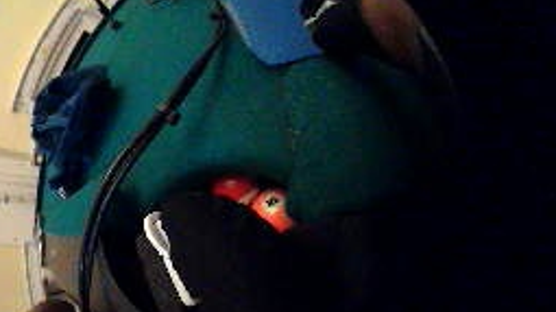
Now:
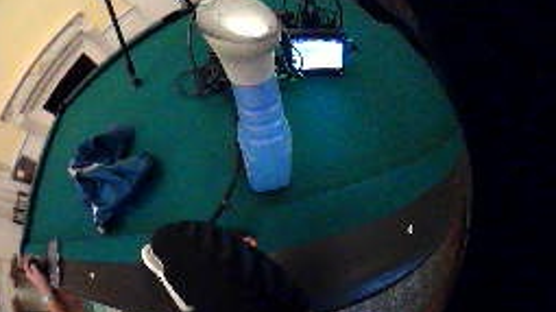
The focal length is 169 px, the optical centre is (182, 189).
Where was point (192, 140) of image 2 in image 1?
[160, 45]
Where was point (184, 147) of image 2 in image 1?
[149, 58]
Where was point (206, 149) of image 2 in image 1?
[175, 46]
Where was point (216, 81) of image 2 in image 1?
out of view
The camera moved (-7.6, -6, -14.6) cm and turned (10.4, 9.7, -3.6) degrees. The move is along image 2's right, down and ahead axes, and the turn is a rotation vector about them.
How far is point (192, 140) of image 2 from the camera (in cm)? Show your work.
In image 1: (160, 45)
Lens distortion: too large to triangulate
Depth by eye ≈ 36.0 cm
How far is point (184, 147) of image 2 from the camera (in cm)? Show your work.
In image 1: (149, 58)
Lens distortion: too large to triangulate
Depth by eye ≈ 36.6 cm
